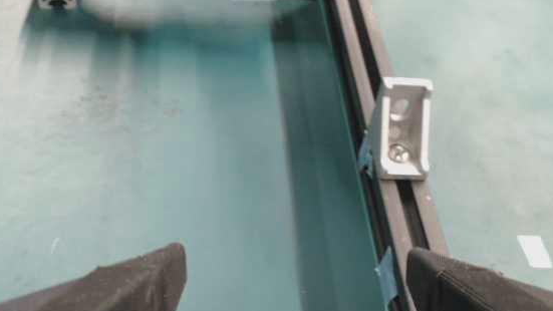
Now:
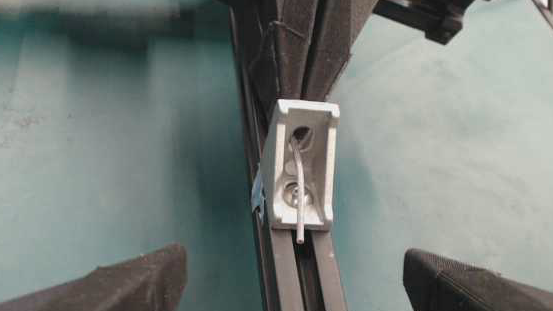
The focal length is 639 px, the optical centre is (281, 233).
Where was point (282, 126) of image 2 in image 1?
[387, 99]
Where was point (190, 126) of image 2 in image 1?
[299, 111]
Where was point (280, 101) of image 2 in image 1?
[385, 79]
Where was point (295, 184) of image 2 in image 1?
[397, 145]
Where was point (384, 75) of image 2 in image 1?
[460, 63]
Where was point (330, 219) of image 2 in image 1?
[426, 170]
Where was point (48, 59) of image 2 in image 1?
[182, 62]
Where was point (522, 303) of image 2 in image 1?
on the gripper
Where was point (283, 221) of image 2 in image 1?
[389, 172]
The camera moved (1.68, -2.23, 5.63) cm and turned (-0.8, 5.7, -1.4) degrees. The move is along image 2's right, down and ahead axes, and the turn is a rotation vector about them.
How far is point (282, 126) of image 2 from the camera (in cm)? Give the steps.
Match in image 1: (387, 99)
Lens distortion: small
Corrected for the turn = (387, 99) rotated by (0.8, -5.7, 1.4) degrees = (326, 93)
Disparity in x = 326 - 282 = 44 px
Pixels from centre = 326 - 281 = 45 px
Depth = (focal length · move right - pixels from centre · move ahead) / disparity = (639 · 1.68 - 45 · 5.63) / 44 = (1073.52 - 253.35) / 44 = 820.17 / 44 = 18.6 cm
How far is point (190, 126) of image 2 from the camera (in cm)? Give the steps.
Match in image 1: (299, 111)
Lens distortion: small
Corrected for the turn = (299, 111) rotated by (0.8, -5.7, 1.4) degrees = (238, 101)
Disparity in x = 238 - 190 = 48 px
Pixels from centre = 238 - 281 = -43 px
Depth = (focal length · move right - pixels from centre · move ahead) / disparity = (639 · 1.68 - (-43) · 5.63) / 48 = (1073.52 - (-242.09)) / 48 = 1315.61 / 48 = 27.4 cm
